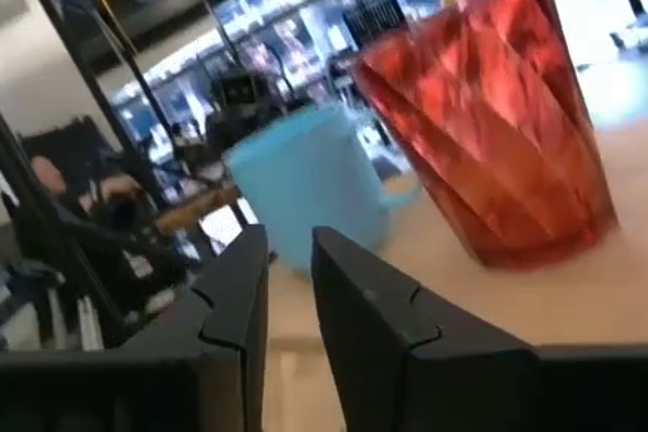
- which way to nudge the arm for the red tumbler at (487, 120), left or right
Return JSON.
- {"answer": "right"}
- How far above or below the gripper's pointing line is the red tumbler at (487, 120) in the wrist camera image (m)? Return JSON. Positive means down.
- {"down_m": -0.006}
